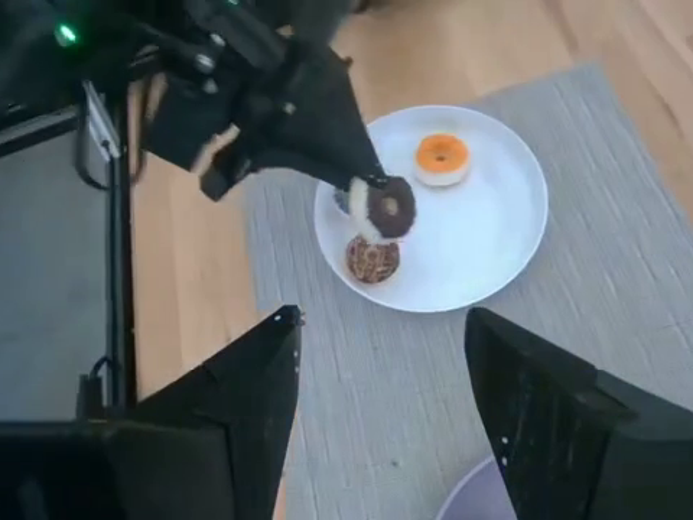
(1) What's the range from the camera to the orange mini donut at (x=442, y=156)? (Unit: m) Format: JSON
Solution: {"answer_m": 0.416}
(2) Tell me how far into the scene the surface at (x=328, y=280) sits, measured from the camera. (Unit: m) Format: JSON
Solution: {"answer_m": 0.422}
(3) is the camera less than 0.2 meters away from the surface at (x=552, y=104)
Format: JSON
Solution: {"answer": false}
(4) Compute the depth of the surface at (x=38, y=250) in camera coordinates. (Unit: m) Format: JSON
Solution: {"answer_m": 1.564}
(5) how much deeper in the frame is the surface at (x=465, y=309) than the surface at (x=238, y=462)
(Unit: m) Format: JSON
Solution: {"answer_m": 0.319}
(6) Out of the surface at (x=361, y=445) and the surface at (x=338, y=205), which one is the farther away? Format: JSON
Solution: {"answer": "surface at (x=338, y=205)"}
